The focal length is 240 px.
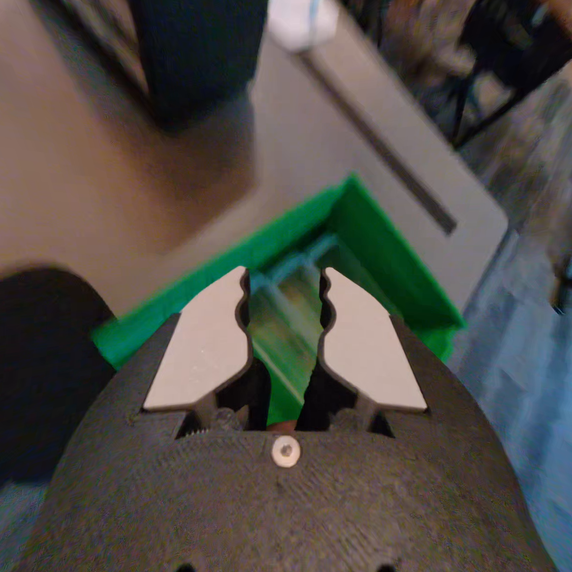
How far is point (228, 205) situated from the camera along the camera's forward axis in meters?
0.32

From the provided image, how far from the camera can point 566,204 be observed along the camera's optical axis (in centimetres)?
209.7

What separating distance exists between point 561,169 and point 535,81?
1.59 meters

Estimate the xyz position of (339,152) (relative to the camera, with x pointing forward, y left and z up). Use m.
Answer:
(0.409, -0.091, 0.227)

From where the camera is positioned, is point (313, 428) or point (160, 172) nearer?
point (313, 428)

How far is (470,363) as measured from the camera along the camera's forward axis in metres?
1.32

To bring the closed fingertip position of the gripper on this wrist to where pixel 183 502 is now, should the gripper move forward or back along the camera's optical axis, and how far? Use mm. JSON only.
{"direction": "back", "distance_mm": 102}

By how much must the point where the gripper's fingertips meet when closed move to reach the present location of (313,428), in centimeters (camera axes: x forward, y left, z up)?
(10.1, -2.8, -15.4)

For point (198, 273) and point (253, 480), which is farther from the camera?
point (198, 273)

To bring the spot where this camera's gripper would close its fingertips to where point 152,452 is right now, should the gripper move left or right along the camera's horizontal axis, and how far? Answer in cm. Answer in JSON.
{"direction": "left", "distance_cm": 2.9}

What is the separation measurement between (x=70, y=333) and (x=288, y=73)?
492 mm

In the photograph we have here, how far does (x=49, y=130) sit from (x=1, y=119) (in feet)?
0.13

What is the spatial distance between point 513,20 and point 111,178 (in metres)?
1.75

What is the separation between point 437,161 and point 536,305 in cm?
184.3

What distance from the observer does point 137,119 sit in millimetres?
307

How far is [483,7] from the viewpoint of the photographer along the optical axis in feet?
3.75

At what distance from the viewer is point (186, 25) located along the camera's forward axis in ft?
0.74

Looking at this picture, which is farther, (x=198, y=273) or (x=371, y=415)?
(x=198, y=273)

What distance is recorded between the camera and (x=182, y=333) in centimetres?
8.4

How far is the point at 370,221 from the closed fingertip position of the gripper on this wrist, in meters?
0.18

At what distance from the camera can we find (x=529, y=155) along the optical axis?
208.8 cm

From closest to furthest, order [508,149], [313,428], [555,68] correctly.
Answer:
1. [313,428]
2. [555,68]
3. [508,149]

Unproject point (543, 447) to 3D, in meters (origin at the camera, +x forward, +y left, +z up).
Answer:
(1.334, -1.432, -0.900)

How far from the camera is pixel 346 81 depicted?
454mm

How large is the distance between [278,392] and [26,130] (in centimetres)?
40.4

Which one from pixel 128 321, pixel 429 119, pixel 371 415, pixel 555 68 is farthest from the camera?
pixel 429 119

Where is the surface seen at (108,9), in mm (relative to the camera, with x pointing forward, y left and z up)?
(221, 164, 255)
